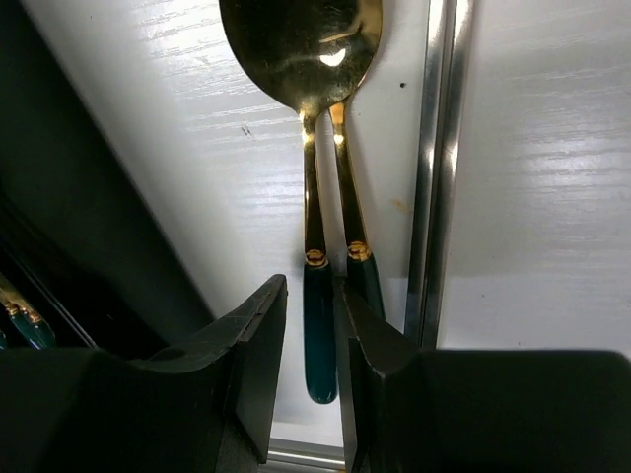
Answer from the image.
depth from camera for the spot at pixel (613, 26)
89 mm
Measure the spot at pixel (135, 58) to the spot at pixel (609, 62), straight line.
134 mm
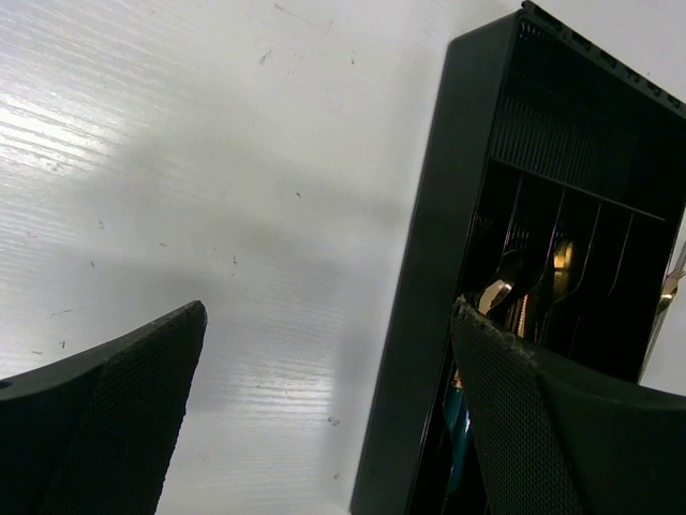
depth from camera for the spot at pixel (673, 162)
325 mm
Measure the spot at pixel (136, 399) to the spot at pixel (525, 55), straight line.
273 mm
